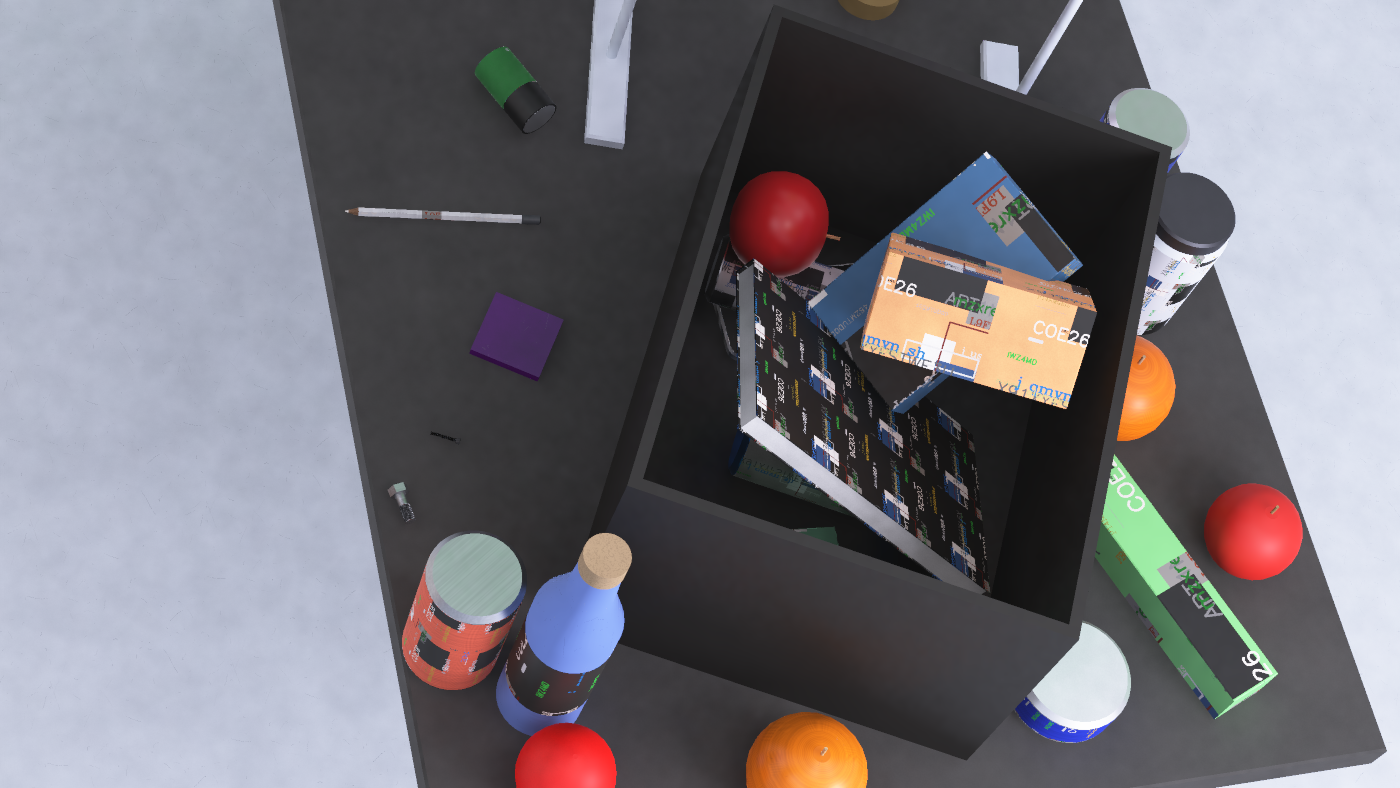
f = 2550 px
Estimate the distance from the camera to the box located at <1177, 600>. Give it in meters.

Maybe 1.84 m.

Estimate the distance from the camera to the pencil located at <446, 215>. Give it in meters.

Maybe 1.89 m.

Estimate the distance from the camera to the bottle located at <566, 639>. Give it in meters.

Maybe 1.59 m.

